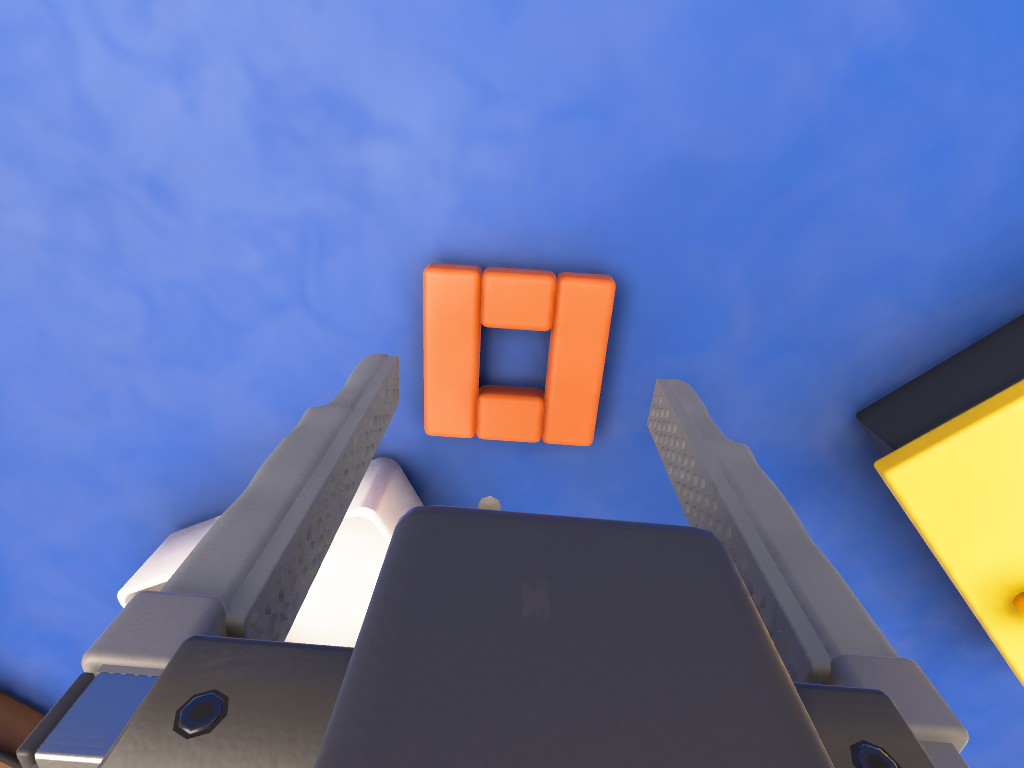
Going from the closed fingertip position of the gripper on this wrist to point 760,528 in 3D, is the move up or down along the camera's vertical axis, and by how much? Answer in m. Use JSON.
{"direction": "down", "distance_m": 0.026}

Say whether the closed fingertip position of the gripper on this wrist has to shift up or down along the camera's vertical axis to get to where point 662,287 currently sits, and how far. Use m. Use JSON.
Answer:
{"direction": "up", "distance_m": 0.040}

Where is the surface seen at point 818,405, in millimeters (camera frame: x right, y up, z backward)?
(131, -9, -225)

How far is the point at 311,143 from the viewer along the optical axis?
0.613 feet

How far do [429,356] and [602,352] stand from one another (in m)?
0.068

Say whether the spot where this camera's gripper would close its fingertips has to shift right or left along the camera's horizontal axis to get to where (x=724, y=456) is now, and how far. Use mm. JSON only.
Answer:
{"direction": "right", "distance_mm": 46}

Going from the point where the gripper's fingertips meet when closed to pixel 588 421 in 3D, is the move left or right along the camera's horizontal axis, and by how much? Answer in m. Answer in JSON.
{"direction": "right", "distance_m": 0.027}

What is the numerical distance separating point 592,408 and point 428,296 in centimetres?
7.9

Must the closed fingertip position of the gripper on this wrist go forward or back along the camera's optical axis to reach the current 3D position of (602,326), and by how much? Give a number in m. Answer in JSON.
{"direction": "forward", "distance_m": 0.031}

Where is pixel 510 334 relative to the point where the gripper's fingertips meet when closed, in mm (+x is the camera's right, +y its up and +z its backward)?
(-5, 22, -46)

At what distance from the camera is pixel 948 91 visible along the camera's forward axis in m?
0.175

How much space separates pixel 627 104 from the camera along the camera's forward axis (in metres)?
0.179

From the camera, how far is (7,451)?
0.805ft

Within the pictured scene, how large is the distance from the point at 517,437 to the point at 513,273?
0.069 metres

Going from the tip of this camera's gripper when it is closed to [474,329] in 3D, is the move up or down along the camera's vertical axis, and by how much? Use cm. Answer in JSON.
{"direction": "up", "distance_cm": 2.3}

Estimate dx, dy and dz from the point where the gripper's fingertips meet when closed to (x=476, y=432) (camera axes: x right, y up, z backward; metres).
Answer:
(-0.019, -0.018, -0.054)

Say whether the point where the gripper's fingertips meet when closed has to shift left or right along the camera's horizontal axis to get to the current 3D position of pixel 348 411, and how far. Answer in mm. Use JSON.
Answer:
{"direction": "left", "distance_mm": 44}

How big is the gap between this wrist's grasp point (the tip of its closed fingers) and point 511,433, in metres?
0.055

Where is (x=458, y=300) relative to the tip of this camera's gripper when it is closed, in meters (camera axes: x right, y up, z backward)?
(-0.024, 0.033, -0.029)

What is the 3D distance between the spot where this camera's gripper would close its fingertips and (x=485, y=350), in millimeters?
54
